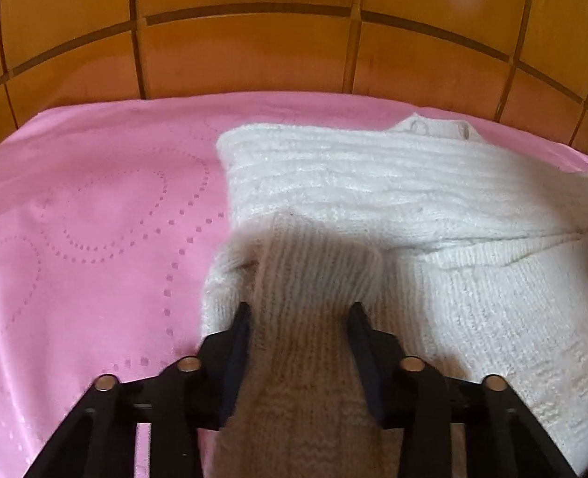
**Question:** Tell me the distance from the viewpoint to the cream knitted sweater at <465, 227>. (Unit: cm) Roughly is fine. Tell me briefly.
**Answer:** The camera is 15 cm from the cream knitted sweater at <465, 227>.

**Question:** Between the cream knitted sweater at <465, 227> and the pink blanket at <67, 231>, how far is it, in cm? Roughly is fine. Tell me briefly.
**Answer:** ~27 cm

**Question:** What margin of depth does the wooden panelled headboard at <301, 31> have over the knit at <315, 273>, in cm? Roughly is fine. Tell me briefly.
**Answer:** 26 cm behind.

